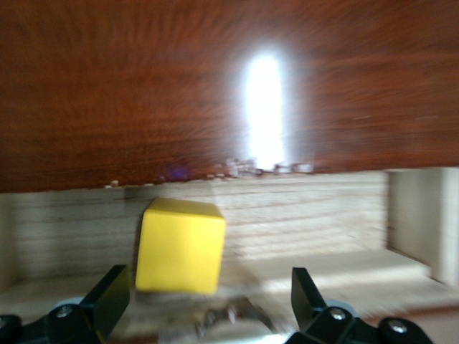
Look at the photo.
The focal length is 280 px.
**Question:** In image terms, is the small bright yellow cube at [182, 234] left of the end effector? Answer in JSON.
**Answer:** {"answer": true}

